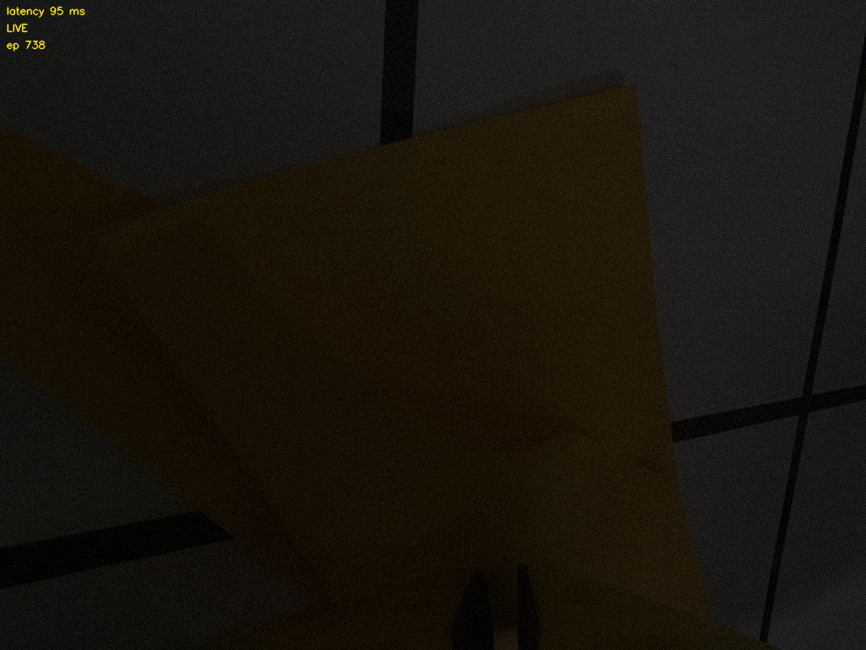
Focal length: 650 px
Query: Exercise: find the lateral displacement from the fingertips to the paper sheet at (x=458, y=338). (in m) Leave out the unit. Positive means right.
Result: -0.005
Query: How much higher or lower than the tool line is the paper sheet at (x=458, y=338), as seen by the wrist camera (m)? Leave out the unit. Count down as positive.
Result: -0.038
